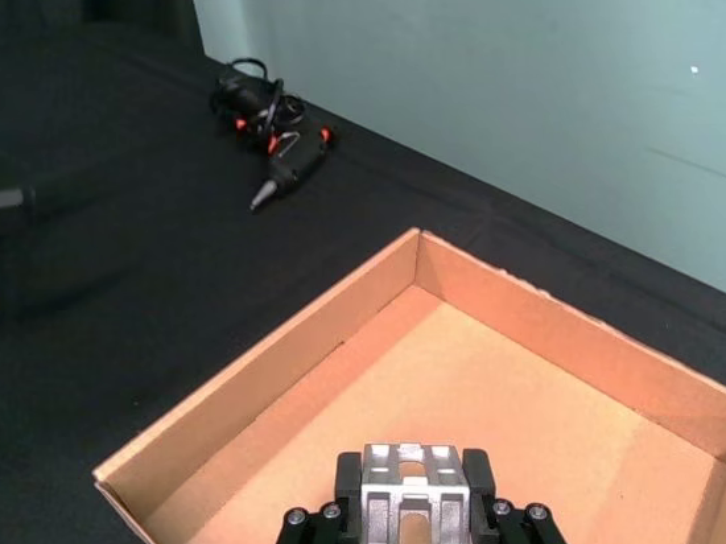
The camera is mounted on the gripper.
Range to the angle iron seen at x=409, y=499? Approximately 14.1 cm.
What distance is there between the angle iron seen at x=409, y=499 and the box floor seen at x=479, y=370? Approximately 14.3 cm.
How far away from the viewer does the point at x=590, y=273 sit? Approximately 33.8 cm.
How much deeper does the point at x=13, y=110 sit in the image than the box floor seen at x=479, y=370? Approximately 19.5 cm.
Find the distance between the point at x=545, y=12 and the camera. Approximately 58.7 cm.
Next, the distance between the point at x=20, y=54 and the point at x=590, y=273. Approximately 60.4 cm.
I need to know: is the point at x=601, y=350 nearer the camera than the point at x=376, y=32 is? Yes.
The point at x=20, y=54 is it farther from camera than the point at x=342, y=198? Yes.
